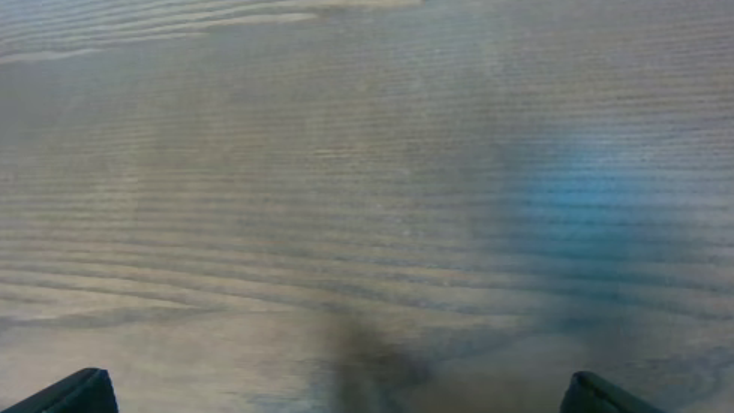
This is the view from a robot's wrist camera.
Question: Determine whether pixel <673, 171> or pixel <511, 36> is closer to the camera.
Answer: pixel <673, 171>

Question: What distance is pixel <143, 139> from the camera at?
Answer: 27.3 centimetres

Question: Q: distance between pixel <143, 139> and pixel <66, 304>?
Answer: 10.0 centimetres

